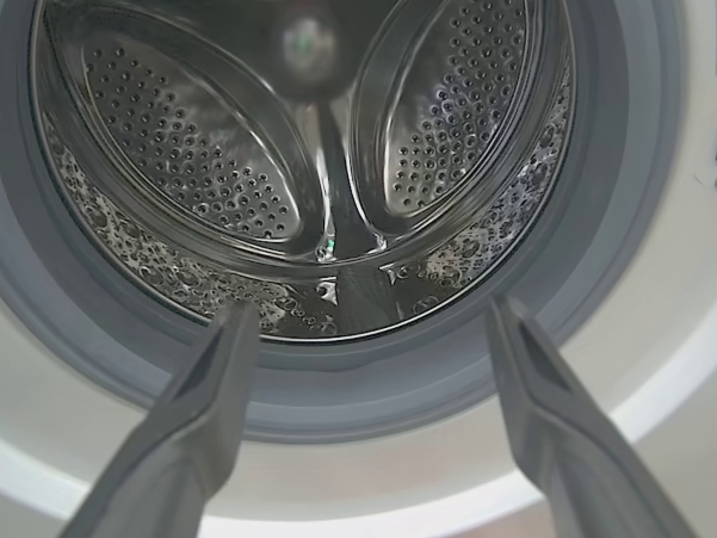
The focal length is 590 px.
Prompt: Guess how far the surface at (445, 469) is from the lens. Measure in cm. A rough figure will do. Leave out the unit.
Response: 36

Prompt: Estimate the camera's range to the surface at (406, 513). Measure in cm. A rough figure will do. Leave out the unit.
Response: 37

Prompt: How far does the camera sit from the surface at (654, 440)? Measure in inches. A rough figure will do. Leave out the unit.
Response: 13

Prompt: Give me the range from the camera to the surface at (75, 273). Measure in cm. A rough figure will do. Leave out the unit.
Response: 29

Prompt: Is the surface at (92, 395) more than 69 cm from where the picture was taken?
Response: No.

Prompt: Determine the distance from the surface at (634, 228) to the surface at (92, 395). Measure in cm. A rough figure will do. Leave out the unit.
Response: 28

